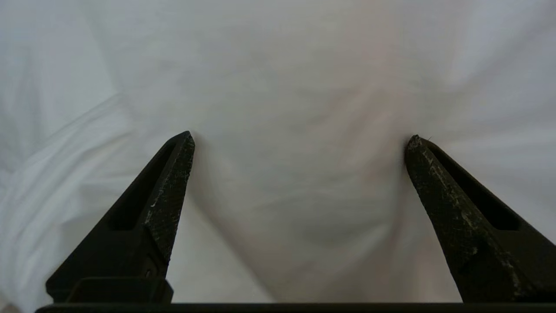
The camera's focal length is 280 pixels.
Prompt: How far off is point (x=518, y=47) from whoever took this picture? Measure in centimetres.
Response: 12.8 centimetres or so.

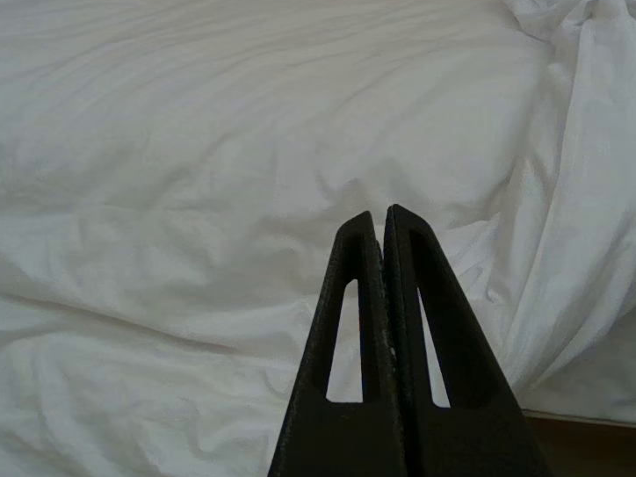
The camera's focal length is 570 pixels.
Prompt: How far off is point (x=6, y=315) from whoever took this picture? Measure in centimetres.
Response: 53.9 centimetres or so.

